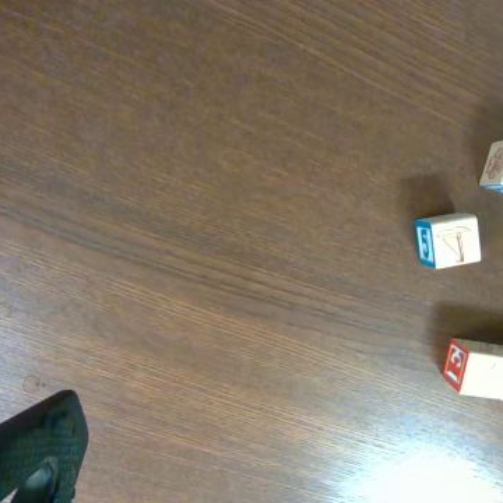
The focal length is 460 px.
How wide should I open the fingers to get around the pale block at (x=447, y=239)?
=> about 1.5 inches
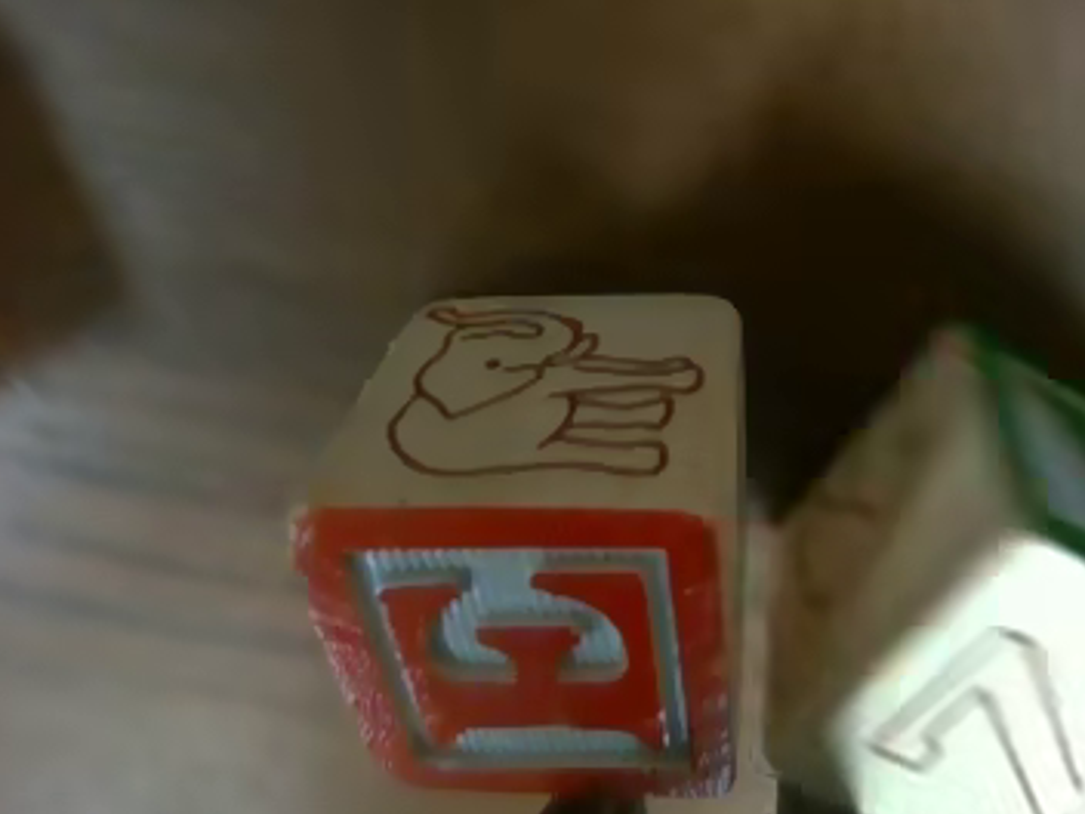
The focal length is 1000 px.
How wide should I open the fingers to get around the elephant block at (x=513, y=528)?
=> about 1.1 inches
